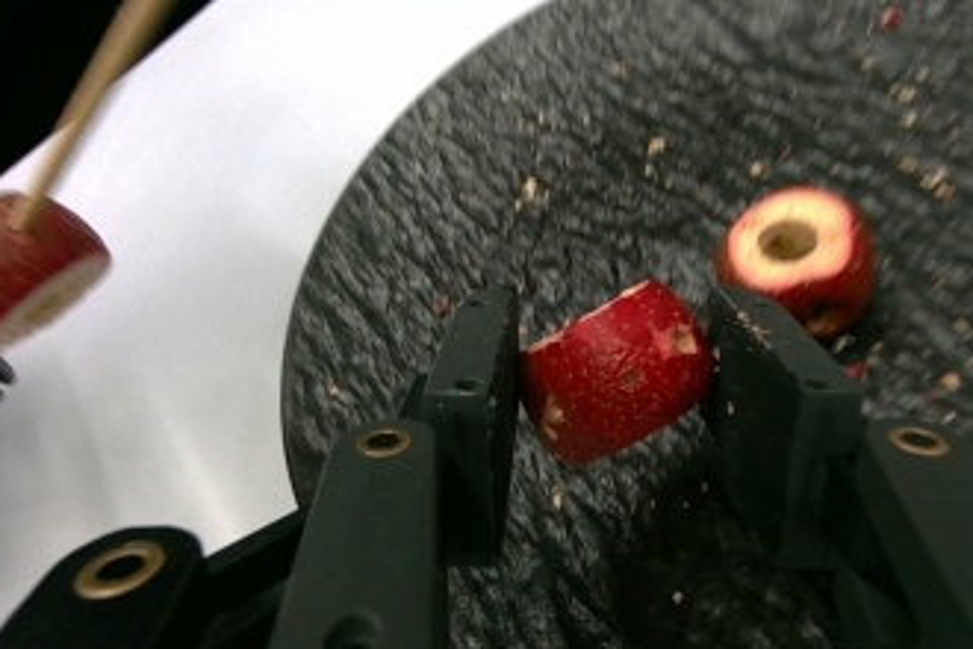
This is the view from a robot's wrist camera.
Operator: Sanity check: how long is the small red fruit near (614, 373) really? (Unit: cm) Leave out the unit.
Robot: 2.9
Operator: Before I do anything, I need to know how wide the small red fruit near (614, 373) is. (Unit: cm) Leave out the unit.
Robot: 2.0
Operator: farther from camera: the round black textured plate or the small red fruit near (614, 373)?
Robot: round black textured plate
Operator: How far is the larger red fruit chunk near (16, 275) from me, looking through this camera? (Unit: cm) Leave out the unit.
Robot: 10.0
